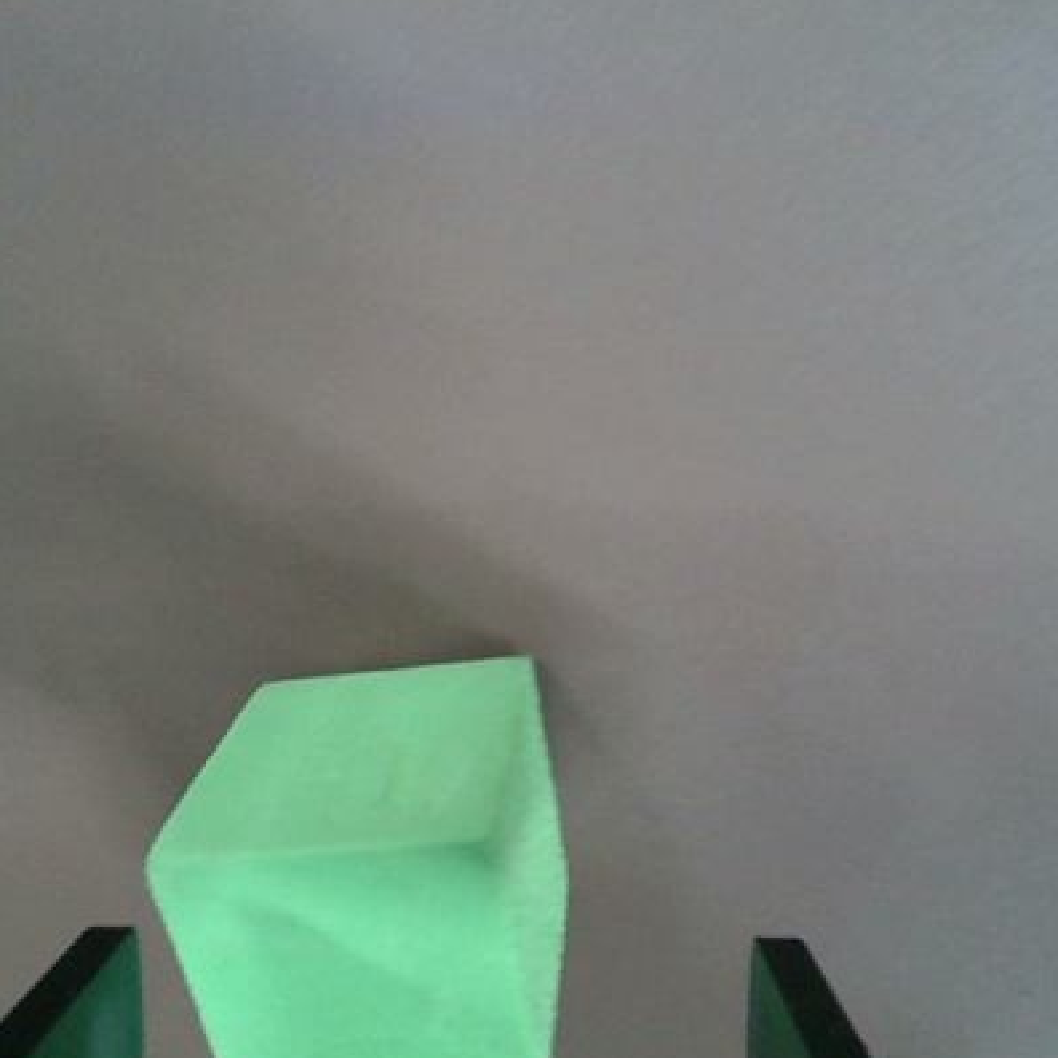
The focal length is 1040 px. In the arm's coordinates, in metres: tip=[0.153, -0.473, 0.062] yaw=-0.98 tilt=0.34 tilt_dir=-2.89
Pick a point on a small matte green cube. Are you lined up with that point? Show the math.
Small matte green cube: pixel (364, 899)
Where the gripper would land: (448, 988)
Error right in the picture ≈ -0.012 m
Error up in the picture ≈ 0.019 m
Picture right, in the arm's axes = (cos(yaw), sin(yaw)) = (cos(-0.98), sin(-0.98)) = (0.557, -0.830)
Picture up, in the arm's axes = (-sin(yaw), cos(yaw)) = (0.830, 0.557)
Move = error right · picture right + error up · picture up = -0.012 · (0.557, -0.830) + 0.019 · (0.830, 0.557) = (0.009, 0.021) m
New position = tip + move = (0.153, -0.473) + (0.009, 0.021) = (0.162, -0.452) m
Distance to move = √(0.009² + 0.021²) = 0.023 m
Lined up (within 0.02 m)? 0.023 ≥ 0.02, so no
